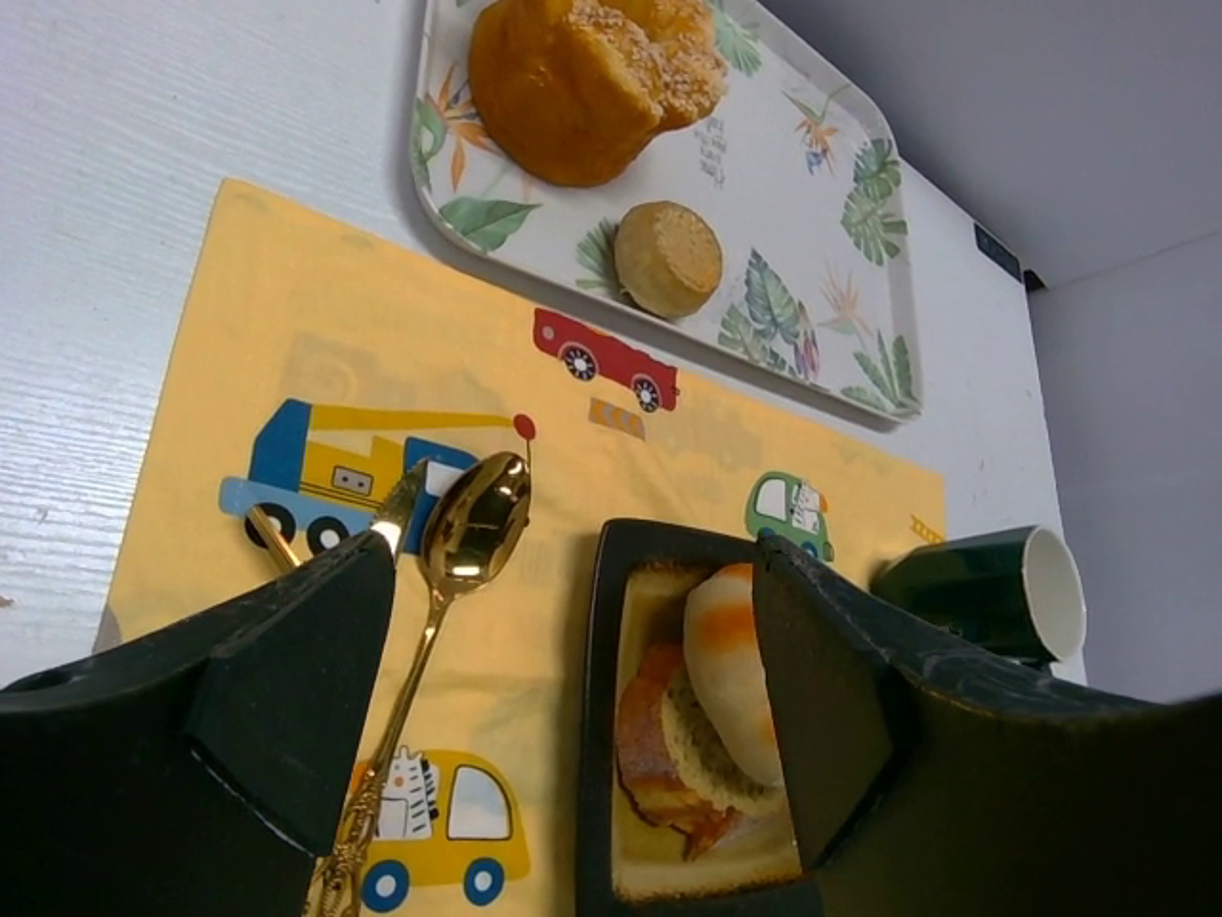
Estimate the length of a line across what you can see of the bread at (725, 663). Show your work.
Actual size ≈ 8.9 cm
Opposite edges: (712, 575), (741, 769)
Apparent size = √((741 − 712)² + (769 − 575)²) = 196 px
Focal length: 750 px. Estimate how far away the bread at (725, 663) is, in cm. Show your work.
Depth = focal length × actual size ÷ apparent size = 750 × 8.9 ÷ 196 = 34.1 cm
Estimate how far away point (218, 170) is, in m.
0.31
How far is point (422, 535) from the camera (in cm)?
32.2
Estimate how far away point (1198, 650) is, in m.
0.71
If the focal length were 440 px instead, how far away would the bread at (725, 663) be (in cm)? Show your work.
Depth = focal length × actual size ÷ apparent size = 440 × 8.9 ÷ 196 = 20.0 cm
